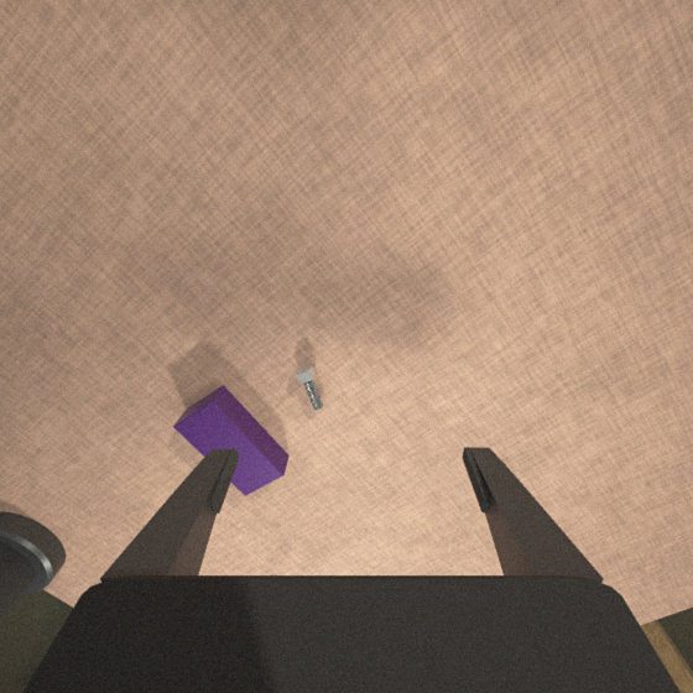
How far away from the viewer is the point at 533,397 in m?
0.272

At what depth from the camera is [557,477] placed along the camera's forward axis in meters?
0.301

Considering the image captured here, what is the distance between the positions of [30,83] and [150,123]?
6.5 cm

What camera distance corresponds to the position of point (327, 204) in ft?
0.729

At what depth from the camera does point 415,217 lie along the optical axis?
22.3 cm

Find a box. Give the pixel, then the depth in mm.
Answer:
[234,430], 263 mm

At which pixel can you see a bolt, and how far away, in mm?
[309, 384], 262 mm

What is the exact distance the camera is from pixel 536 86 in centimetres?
19.5

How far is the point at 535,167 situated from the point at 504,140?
0.95 inches

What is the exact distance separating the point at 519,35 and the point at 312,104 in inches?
4.32

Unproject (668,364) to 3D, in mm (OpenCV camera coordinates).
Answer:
(225, 13, 258)

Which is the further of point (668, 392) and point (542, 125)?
point (668, 392)

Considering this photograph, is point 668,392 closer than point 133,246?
No

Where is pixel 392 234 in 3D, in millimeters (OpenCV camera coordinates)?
(29, -69, 228)

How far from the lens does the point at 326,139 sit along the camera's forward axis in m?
0.208

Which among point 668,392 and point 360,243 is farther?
point 668,392

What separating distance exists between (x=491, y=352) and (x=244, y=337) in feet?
0.569

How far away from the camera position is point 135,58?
196mm

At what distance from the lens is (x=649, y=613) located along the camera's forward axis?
36.8 cm
